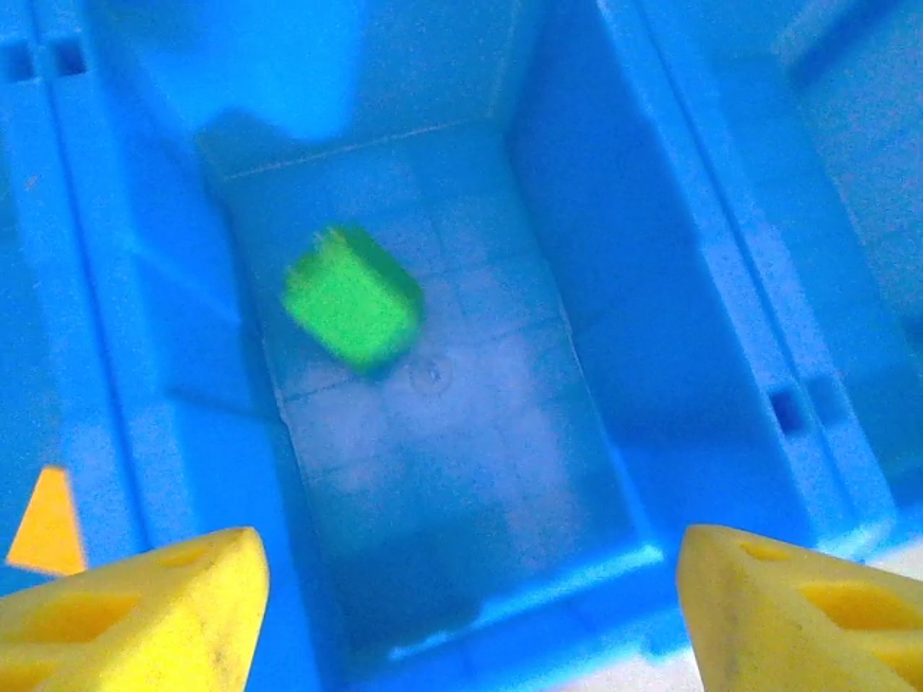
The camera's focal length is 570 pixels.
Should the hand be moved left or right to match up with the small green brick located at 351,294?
Left, that's it.
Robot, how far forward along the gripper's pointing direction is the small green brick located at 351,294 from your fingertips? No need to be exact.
Approx. 12 cm.
